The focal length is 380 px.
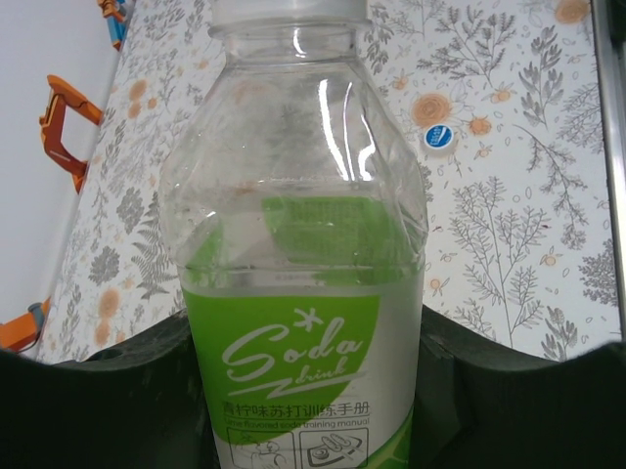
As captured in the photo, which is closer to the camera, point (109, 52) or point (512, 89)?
point (512, 89)

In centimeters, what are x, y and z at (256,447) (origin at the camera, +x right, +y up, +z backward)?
(-1.2, -4.8, -8.7)

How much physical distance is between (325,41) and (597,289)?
0.329 meters

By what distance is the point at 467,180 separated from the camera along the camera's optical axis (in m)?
0.371

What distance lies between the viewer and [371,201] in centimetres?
7.6

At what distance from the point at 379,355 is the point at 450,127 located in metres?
0.364

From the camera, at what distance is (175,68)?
616 mm

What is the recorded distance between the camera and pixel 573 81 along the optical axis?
355 mm

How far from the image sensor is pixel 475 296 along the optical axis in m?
0.340

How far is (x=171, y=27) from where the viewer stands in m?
0.654

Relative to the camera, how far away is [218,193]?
79mm

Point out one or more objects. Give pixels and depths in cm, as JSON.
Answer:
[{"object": "green-labelled bottle", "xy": [303, 244], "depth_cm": 7.5}]

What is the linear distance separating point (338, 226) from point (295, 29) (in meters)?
0.042

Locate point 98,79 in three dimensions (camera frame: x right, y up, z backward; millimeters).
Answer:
(-394, 291, -708)

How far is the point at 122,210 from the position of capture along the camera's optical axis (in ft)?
1.882

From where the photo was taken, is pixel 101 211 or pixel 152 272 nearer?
pixel 152 272

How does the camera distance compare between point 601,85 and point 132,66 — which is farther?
point 132,66

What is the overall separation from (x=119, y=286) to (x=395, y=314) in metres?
0.535
